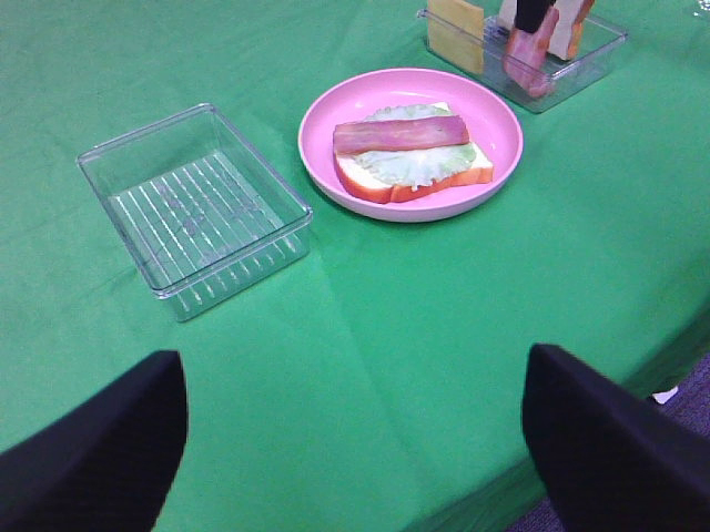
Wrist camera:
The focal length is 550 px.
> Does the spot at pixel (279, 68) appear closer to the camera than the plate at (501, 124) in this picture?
no
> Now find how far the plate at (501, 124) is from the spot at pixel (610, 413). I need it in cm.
47.7 cm
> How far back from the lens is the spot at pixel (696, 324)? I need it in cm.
43.0 cm
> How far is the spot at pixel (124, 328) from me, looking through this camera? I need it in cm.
42.1 cm
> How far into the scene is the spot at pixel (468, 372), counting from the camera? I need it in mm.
388 mm
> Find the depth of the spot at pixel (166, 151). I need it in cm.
52.6 cm
